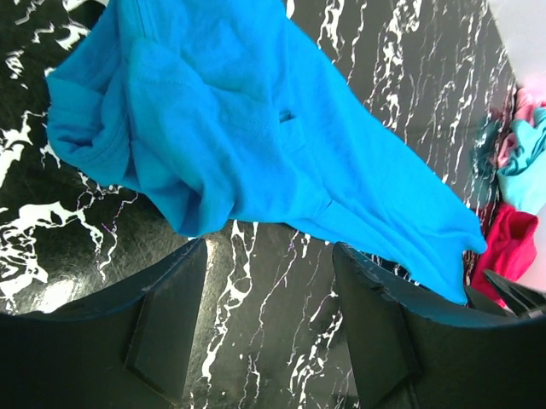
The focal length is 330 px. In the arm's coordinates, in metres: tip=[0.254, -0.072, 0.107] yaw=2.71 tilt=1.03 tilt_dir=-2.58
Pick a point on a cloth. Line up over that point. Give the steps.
Cloth: pixel (206, 106)
Going straight down, the gripper lands at: (187, 232)
Gap right in the picture ≈ 0.000 m
Gap up in the picture ≈ 0.072 m
Picture right, in the arm's axes = (cos(yaw), sin(yaw)) = (cos(2.71), sin(2.71)) = (-0.908, 0.418)
Picture up, in the arm's axes = (-sin(yaw), cos(yaw)) = (-0.418, -0.908)
Move = gap right · picture right + gap up · picture up = 0.000 · (-0.908, 0.418) + 0.072 · (-0.418, -0.908) = (-0.030, -0.065) m
Goal = tip + move = (0.254, -0.072) + (-0.030, -0.065) = (0.224, -0.137) m
Length of the move = √((-0.030)² + (-0.065)²) = 0.072 m
Lined up already (within 0.02 m)? 0.072 ≥ 0.02, so no
